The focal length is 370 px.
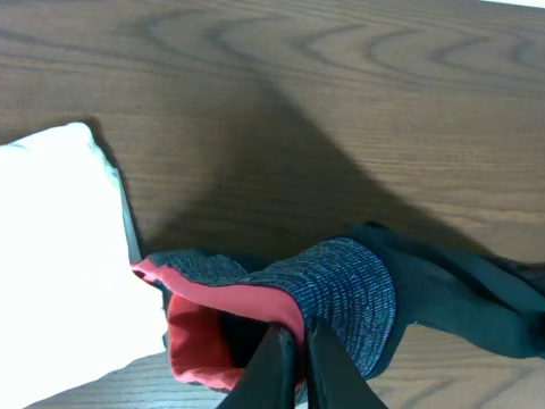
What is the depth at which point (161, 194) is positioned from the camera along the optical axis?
0.42 m

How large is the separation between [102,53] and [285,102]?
220 millimetres

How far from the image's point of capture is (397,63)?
49.8 cm

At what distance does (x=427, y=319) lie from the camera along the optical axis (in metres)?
0.42

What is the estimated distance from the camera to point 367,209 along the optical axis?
17.70 inches

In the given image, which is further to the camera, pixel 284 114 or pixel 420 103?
pixel 420 103

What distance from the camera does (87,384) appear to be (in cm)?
37.3

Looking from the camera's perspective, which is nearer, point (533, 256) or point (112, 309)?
point (112, 309)

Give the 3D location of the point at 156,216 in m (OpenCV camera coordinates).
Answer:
(-0.126, 0.013, 0.414)

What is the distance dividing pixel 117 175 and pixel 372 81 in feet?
1.11

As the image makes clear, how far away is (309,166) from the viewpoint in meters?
0.45

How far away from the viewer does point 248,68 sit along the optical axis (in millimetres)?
465

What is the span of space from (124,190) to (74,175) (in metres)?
0.06

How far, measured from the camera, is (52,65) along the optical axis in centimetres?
43.1

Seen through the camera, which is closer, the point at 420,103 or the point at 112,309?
the point at 112,309

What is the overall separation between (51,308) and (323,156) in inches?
12.51

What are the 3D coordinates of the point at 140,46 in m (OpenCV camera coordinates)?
(-0.157, -0.189, 0.451)

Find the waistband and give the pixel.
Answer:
(340, 298)
